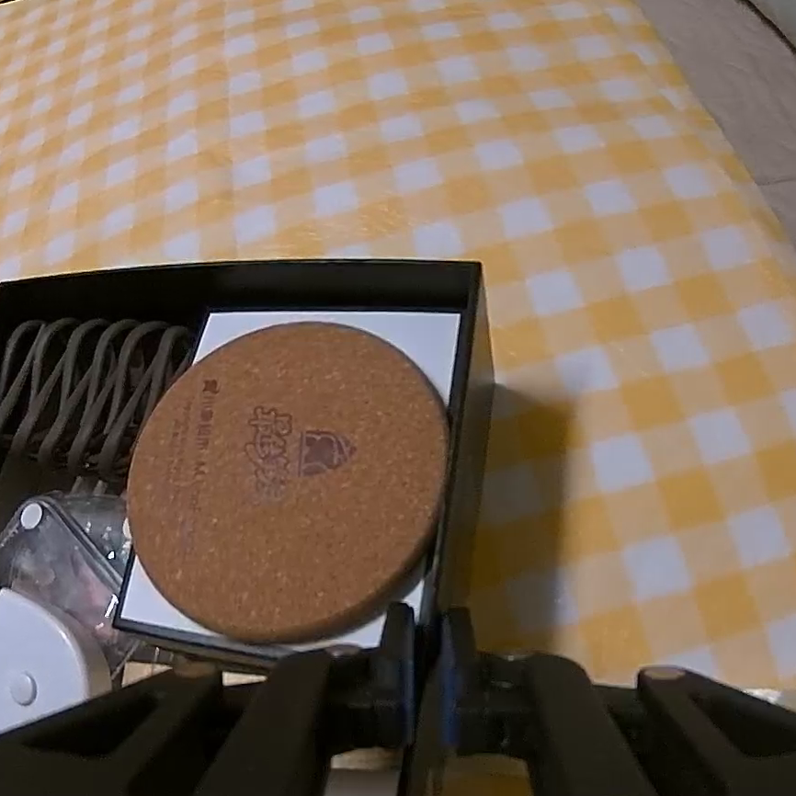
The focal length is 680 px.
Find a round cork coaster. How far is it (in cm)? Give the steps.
Position in the image: (290, 465)
Edges: (180, 609), (398, 350)
Span in pixels = √((398 − 180)² + (609 − 350)²) = 339 px
Physical span ≈ 9.6 cm
Depth = focal length × physical span ÷ span in pixels = 680 × 9.6 ÷ 339 = 19.3 cm
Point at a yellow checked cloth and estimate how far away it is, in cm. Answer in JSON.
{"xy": [398, 62], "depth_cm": 33.6}
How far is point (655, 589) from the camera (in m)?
0.214
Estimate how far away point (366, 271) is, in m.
0.206
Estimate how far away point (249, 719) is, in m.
0.072
